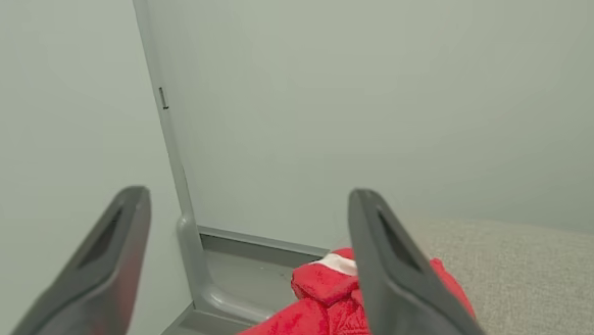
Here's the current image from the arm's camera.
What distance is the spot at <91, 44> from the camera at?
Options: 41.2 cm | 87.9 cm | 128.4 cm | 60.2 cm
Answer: 60.2 cm
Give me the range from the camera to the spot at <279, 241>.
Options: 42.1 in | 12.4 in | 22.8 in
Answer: 42.1 in
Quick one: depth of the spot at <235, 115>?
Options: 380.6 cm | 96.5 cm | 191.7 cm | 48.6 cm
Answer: 96.5 cm
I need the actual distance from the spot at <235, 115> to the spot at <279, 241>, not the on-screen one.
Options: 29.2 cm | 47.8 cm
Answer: 29.2 cm
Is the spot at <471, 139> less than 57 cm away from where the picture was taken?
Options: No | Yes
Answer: No
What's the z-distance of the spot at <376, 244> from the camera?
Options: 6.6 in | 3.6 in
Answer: 3.6 in
